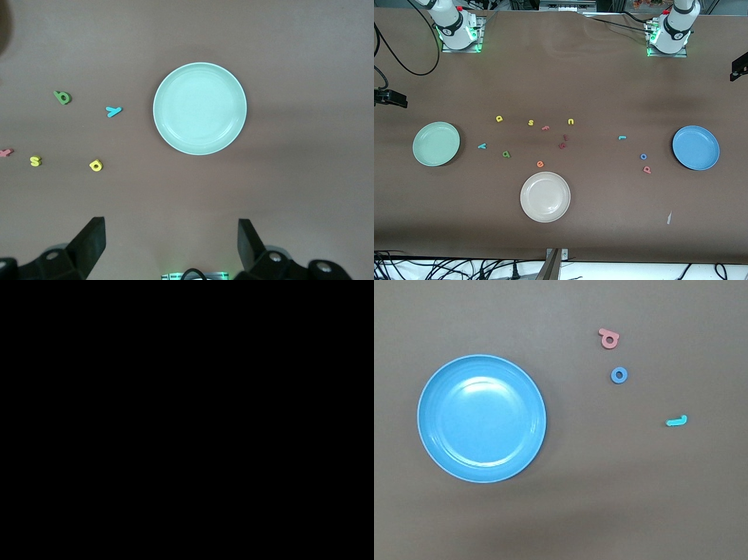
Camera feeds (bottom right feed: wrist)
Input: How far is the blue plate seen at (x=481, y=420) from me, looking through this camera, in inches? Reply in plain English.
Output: The camera is separated from the blue plate seen at (x=481, y=420) by 22.9 inches.
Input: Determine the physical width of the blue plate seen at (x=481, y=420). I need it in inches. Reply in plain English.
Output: The physical width of the blue plate seen at (x=481, y=420) comes out to 7.9 inches.
